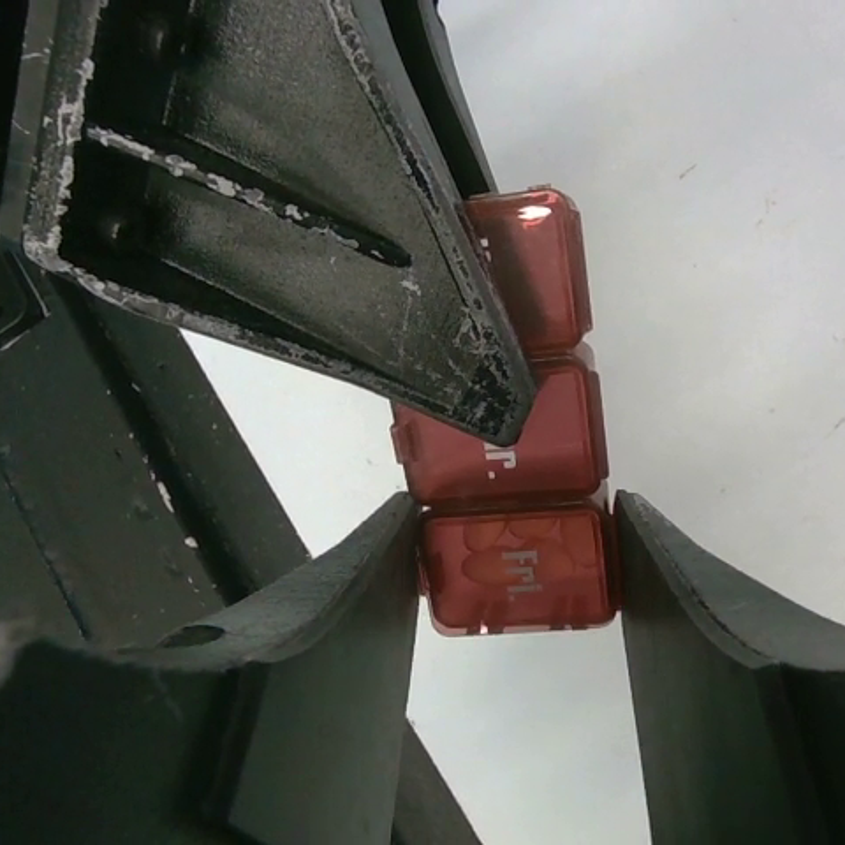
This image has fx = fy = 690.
the depth at the dark red pill box at 529,229?
1) 122 mm
2) 225 mm
3) 66 mm
4) 36 mm
1
What's the left-right separation from the fingertips to the dark red pill box at 529,229? Roughly is fine.
right: 2 mm
